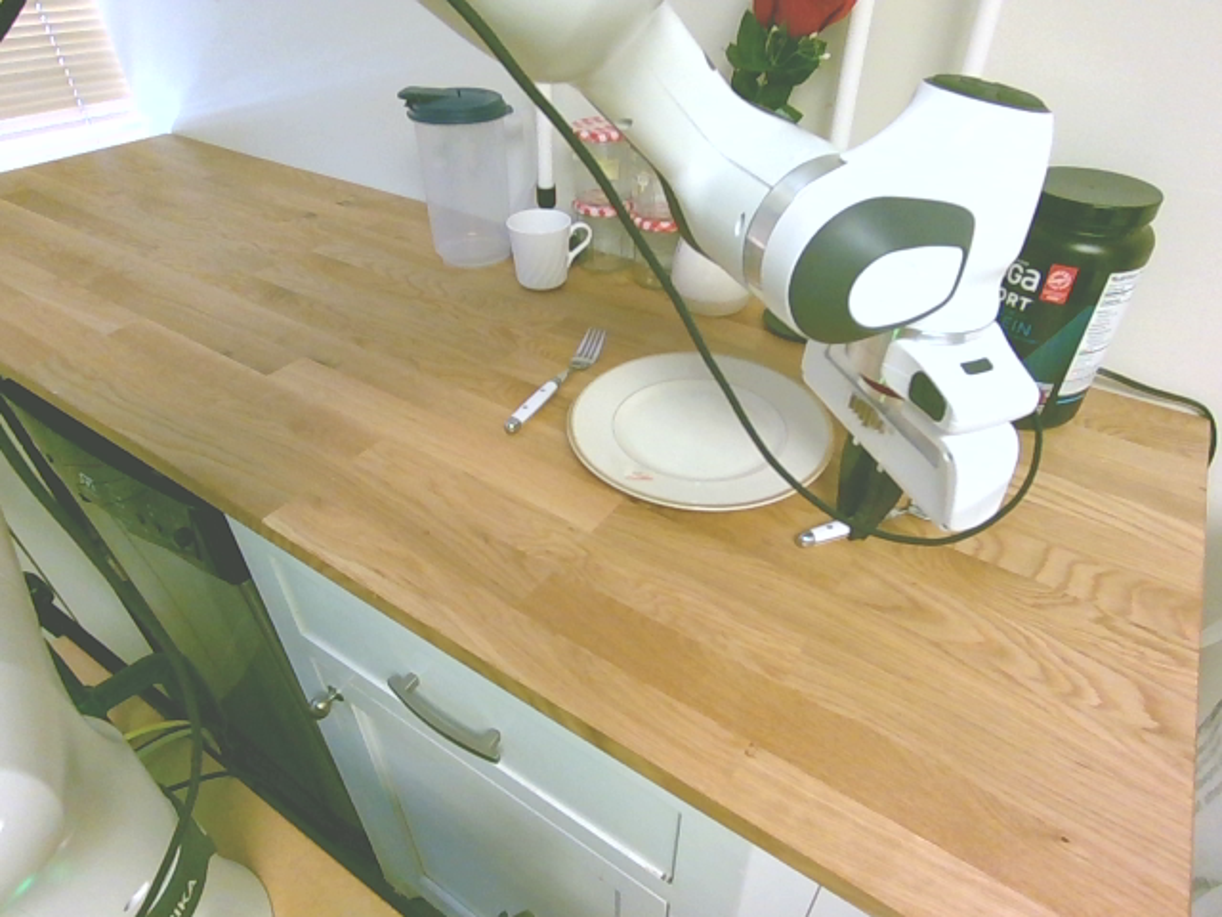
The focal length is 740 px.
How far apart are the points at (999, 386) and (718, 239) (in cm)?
19.0
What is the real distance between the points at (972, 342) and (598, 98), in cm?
26.6
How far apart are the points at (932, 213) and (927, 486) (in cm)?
19.2
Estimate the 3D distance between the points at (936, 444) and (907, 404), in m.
0.032
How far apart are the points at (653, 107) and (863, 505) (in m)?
0.340
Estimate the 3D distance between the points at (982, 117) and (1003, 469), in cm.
20.6
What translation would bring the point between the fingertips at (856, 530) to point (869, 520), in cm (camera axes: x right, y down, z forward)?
-0.1, -1.1, -3.5
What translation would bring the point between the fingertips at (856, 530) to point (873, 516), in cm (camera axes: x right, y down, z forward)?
0.1, -1.4, -3.8
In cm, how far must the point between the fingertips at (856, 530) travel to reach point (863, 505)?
4.5
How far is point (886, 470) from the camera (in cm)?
54.7
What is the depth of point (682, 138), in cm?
42.6
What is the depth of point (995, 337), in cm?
47.0
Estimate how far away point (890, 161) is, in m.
0.378
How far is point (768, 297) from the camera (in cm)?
41.2
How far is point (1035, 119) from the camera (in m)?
0.379
